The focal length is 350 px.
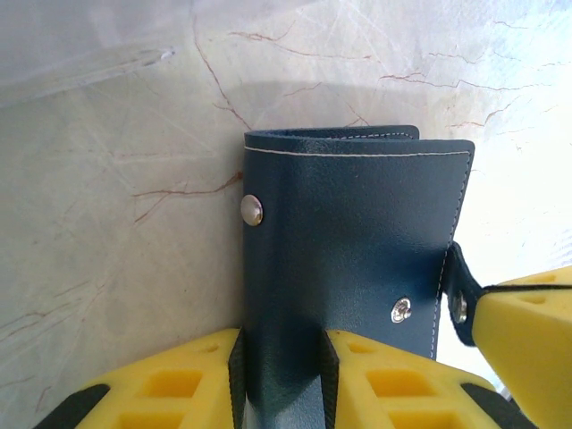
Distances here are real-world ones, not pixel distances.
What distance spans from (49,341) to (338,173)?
0.07 m

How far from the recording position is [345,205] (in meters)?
0.08

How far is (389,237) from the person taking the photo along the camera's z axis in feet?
0.31

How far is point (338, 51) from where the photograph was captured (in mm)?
94

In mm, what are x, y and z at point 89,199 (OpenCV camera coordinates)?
(-35, -3, 63)

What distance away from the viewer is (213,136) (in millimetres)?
76

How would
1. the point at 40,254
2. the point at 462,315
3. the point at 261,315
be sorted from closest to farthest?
1. the point at 40,254
2. the point at 261,315
3. the point at 462,315

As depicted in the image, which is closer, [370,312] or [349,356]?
[349,356]

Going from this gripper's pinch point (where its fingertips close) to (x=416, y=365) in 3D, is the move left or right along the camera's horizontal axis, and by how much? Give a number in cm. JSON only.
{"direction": "right", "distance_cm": 2.6}

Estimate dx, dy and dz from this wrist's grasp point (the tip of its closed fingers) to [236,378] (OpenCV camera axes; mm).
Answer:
(-11, 1, -15)

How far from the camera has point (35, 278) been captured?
0.199 ft

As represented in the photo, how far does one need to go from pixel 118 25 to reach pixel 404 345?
118 millimetres

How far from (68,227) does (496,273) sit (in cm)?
23.6

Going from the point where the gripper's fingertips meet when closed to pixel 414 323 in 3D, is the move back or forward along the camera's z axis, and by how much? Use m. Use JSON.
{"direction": "forward", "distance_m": 0.024}

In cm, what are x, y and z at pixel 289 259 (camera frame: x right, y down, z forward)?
(0.2, 1.0, 7.6)

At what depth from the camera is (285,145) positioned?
69 millimetres

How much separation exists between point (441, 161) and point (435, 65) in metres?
0.05

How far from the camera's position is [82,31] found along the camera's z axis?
0.188ft

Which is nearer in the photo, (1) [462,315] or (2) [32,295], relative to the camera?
(2) [32,295]

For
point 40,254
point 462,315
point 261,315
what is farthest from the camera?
point 462,315

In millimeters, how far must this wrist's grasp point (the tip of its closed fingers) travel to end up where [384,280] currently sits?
34

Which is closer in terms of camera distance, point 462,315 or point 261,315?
point 261,315

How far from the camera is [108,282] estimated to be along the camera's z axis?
69mm

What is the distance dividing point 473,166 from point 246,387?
14.0 centimetres

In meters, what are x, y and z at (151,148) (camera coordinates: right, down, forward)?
(-0.025, -0.013, 0.069)

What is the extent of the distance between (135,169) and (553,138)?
0.27 meters

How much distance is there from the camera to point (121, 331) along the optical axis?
73mm
